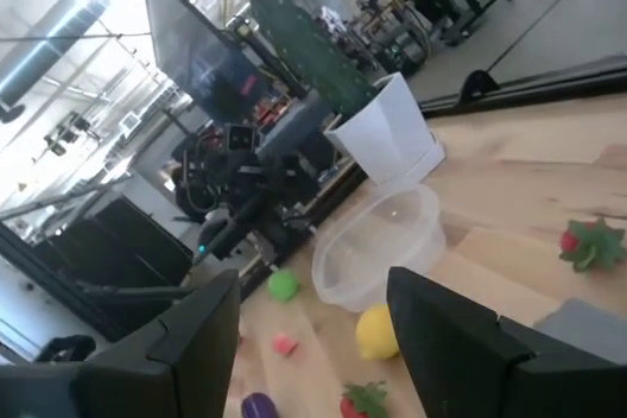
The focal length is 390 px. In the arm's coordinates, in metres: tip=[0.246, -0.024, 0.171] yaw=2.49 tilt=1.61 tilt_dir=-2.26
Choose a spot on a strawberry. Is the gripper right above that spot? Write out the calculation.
Strawberry: pixel (362, 409)
Going straight down, the gripper lands: below the picture
Gap right in the picture ~ -0.082 m
Gap up in the picture ~ 0.144 m
Picture right, in the arm's axes = (cos(yaw), sin(yaw)) = (cos(2.49), sin(2.49)) = (-0.795, 0.606)
Picture up, in the arm's axes = (-sin(yaw), cos(yaw)) = (-0.606, -0.795)
Move = gap right * picture right + gap up * picture up = -0.082 * (-0.795, 0.606) + 0.144 * (-0.606, -0.795) = (-0.022, -0.164) m
Goal = tip + move = (0.246, -0.024) + (-0.022, -0.164) = (0.224, -0.188) m
Distance to move = sqrt((-0.022)**2 + (-0.164)**2) = 0.165 m
Lined up (within 0.02 m)? 0.165 >= 0.02, so no
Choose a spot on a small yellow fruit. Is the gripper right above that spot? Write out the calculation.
Small yellow fruit: pixel (375, 340)
Going straight down, the gripper lands: below the picture
Gap right in the picture ~ -0.049 m
Gap up in the picture ~ 0.198 m
Picture right, in the arm's axes = (cos(yaw), sin(yaw)) = (cos(2.49), sin(2.49)) = (-0.795, 0.606)
Picture up, in the arm's axes = (-sin(yaw), cos(yaw)) = (-0.606, -0.795)
Move = gap right * picture right + gap up * picture up = -0.049 * (-0.795, 0.606) + 0.198 * (-0.606, -0.795) = (-0.081, -0.187) m
Goal = tip + move = (0.246, -0.024) + (-0.081, -0.187) = (0.165, -0.211) m
Distance to move = sqrt((-0.081)**2 + (-0.187)**2) = 0.204 m
Lined up (within 0.02 m)? 0.204 >= 0.02, so no
